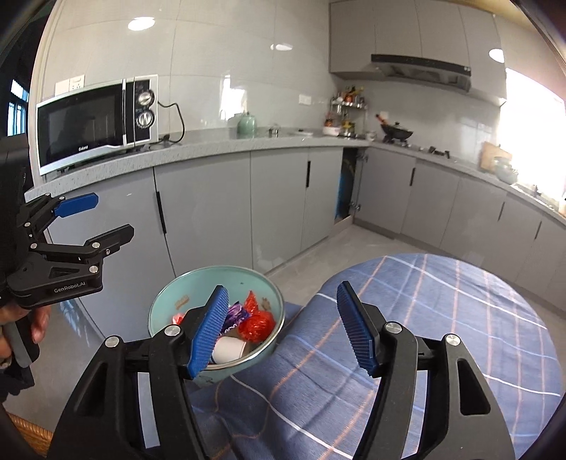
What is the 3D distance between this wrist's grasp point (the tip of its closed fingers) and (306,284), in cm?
117.0

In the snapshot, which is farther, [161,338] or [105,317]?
[105,317]

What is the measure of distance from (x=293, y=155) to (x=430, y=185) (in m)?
1.16

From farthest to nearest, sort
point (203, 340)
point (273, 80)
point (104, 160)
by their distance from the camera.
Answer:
point (273, 80) → point (104, 160) → point (203, 340)

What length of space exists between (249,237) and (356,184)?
1.25 meters

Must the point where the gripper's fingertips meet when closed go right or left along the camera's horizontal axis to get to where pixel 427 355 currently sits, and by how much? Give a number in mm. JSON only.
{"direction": "right", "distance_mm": 57}

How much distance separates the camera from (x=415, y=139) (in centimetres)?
174.3

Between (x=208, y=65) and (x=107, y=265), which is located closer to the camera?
(x=107, y=265)

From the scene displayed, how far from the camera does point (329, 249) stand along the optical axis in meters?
1.59

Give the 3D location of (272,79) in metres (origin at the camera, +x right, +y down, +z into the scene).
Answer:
(-0.060, -1.184, 1.392)

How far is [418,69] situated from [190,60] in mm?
1805

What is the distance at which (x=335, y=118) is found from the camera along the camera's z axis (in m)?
2.02

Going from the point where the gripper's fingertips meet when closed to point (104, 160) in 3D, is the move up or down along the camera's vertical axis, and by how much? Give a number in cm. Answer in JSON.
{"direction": "up", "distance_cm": 26.5}

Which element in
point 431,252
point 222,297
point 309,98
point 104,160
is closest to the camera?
point 222,297

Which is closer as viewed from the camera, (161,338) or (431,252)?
(161,338)

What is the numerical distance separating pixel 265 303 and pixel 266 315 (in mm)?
40

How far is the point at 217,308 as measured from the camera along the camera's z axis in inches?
4.16

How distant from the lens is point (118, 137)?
52.8 cm

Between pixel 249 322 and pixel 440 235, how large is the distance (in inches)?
68.92

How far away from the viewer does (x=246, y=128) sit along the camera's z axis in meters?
1.31

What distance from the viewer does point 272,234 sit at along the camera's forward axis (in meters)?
1.14

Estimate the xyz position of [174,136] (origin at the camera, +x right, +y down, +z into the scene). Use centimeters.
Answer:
(-61.0, -55.4, 106.8)

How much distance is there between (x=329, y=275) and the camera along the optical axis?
1339mm

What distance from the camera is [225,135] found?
130.1 centimetres

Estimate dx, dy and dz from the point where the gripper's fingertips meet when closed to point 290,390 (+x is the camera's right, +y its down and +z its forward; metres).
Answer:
(0.010, 0.129, 0.055)

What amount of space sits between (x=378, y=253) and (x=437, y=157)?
34.97 inches

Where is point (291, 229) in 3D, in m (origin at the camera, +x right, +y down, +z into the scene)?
(0.065, -0.013, 1.252)
